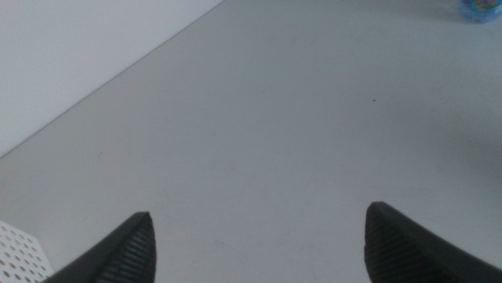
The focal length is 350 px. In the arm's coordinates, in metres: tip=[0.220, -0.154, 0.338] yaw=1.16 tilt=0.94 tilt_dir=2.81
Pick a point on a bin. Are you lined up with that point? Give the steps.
Bin: pixel (19, 251)
Spot straight below the gripper: below the picture
Offset right in the picture ≈ -0.324 m
Offset up in the picture ≈ 0.088 m
Picture right, in the arm's axes = (cos(yaw), sin(yaw)) = (cos(1.16), sin(1.16)) = (0.399, 0.917)
Picture up, in the arm's axes = (-sin(yaw), cos(yaw)) = (-0.917, 0.399)
Move = offset right × picture right + offset up × picture up = -0.324 × (0.399, 0.917) + 0.088 × (-0.917, 0.399) = (-0.210, -0.262) m
Goal = tip + move = (0.220, -0.154) + (-0.210, -0.262) = (0.010, -0.416) m
Length of the move = √((-0.210)² + (-0.262)²) = 0.336 m
Lined up (within 0.02 m)? 0.336 ≥ 0.02, so no
